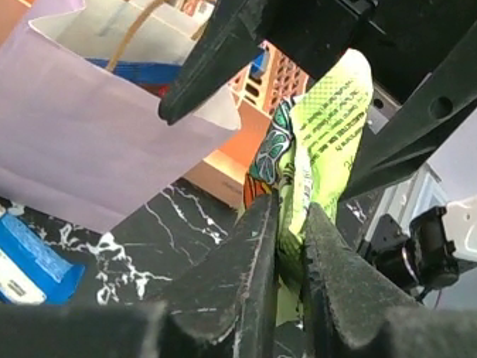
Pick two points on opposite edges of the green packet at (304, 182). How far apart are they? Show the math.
Real size ≈ 2.4 cm
Endpoints: (253, 164), (338, 194)
Size in pixels = √((338 − 253)² + (194 − 164)²) = 90 px
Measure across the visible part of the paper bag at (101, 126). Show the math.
Real size ≈ 15.6 cm
Endpoints: (0, 51), (175, 180)
Size in pixels = √((175 − 0)² + (180 − 51)²) = 217 px
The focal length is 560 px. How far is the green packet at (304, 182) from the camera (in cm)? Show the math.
Distance = focal length × real size ÷ size in pixels = 560 × 2.4 ÷ 90 = 14.9 cm
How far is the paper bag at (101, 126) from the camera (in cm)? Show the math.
Distance = focal length × real size ÷ size in pixels = 560 × 15.6 ÷ 217 = 40.3 cm
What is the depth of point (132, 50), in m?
0.402
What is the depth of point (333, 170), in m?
0.146
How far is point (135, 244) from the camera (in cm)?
52.3
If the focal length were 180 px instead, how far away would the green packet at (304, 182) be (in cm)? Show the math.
Distance = focal length × real size ÷ size in pixels = 180 × 2.4 ÷ 90 = 4.8 cm
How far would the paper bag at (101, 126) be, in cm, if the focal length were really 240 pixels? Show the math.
Distance = focal length × real size ÷ size in pixels = 240 × 15.6 ÷ 217 = 17.3 cm
